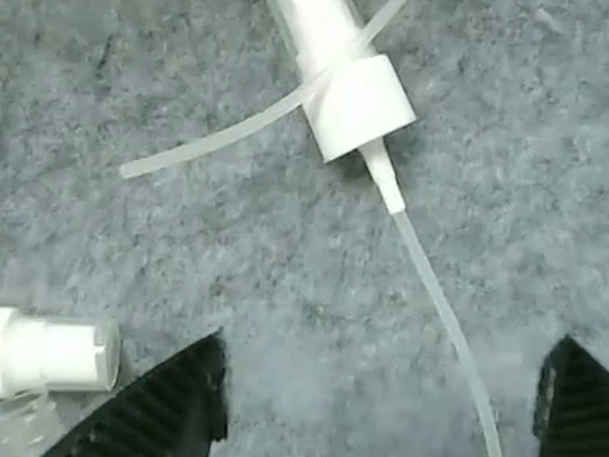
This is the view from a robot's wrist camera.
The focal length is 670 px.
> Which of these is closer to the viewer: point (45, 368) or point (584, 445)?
point (584, 445)
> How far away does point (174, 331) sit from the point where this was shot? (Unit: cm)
about 17.5cm
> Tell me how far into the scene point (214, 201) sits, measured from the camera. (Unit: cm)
about 17.3cm
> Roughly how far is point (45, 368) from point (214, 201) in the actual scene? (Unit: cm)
about 5.9cm
